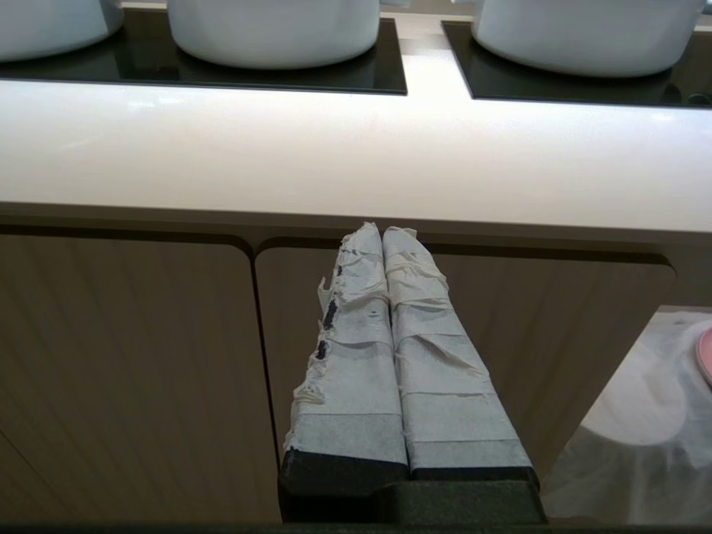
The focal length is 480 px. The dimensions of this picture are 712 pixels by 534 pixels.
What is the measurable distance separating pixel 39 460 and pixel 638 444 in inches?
37.15

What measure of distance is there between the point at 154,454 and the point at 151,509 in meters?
0.219

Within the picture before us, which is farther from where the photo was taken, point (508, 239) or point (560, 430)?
point (560, 430)

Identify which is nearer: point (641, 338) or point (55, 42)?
point (55, 42)

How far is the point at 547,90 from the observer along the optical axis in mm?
673

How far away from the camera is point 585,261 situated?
457 mm

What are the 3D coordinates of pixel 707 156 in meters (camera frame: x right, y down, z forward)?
(0.390, -0.123, 0.548)

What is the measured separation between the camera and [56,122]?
540 mm

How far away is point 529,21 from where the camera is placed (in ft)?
2.262

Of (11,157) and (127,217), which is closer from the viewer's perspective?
(127,217)

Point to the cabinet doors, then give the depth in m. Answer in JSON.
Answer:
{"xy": [88, 357], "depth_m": 0.560}

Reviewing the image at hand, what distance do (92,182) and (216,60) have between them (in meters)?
0.307

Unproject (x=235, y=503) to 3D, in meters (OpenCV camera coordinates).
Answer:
(-0.210, 0.412, 0.828)

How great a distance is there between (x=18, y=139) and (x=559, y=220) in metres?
0.556

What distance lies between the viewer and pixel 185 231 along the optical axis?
447mm

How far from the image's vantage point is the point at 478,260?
457 mm

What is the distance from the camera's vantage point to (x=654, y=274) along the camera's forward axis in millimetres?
465

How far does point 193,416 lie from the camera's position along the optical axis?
0.641 meters
